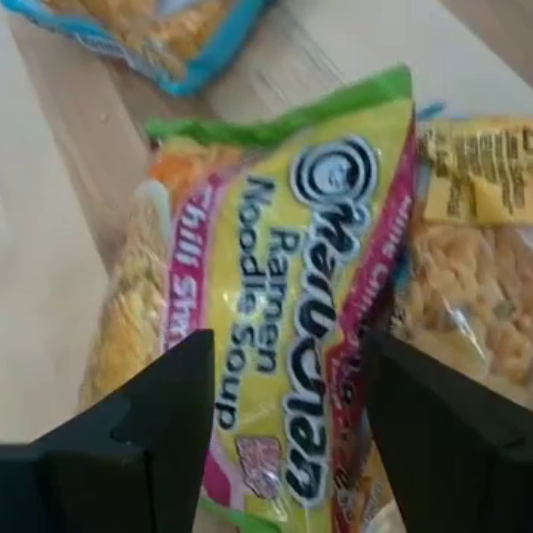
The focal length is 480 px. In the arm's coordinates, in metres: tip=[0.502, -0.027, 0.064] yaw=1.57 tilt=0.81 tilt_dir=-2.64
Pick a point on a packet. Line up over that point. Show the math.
Packet: pixel (175, 37)
Going straight down, the gripper lands at: (306, 360)
Error right in the image ≈ -0.056 m
Error up in the image ≈ 0.139 m
Image right, in the arm's axes = (cos(yaw), sin(yaw)) = (cos(1.57), sin(1.57)) = (0.001, 1.000)
Image up, in the arm's axes = (-sin(yaw), cos(yaw)) = (-1.000, 0.001)
Move = error right * image right + error up * image up = -0.056 * (0.001, 1.000) + 0.139 * (-1.000, 0.001) = (-0.139, -0.056) m
New position = tip + move = (0.502, -0.027) + (-0.139, -0.056) = (0.363, -0.083) m
Distance to move = sqrt((-0.139)^2 + (-0.056)^2) = 0.150 m
Already lined up (within 0.02 m)? 0.150 >= 0.02, so no
